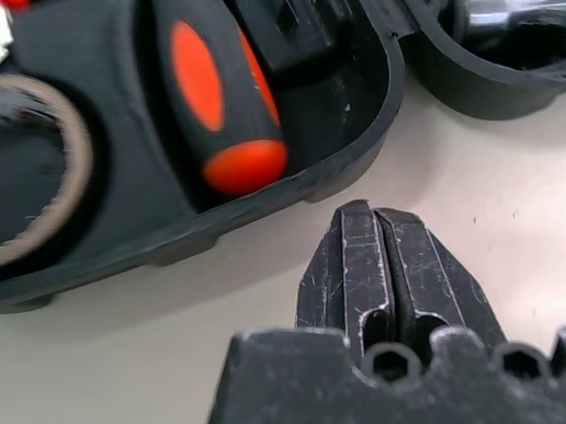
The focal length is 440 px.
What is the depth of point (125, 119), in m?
0.110
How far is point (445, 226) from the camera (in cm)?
12.9
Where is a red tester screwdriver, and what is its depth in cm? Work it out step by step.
Location: (224, 107)
Edges: (164, 78), (248, 43)
Apparent span = √((248 - 164)² + (78 - 43)²) = 91 px
True span ≈ 2.4 cm
Depth = focal length · true span / apparent span = 440 · 2.4 / 91 = 11.6 cm
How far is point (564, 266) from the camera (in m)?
0.126
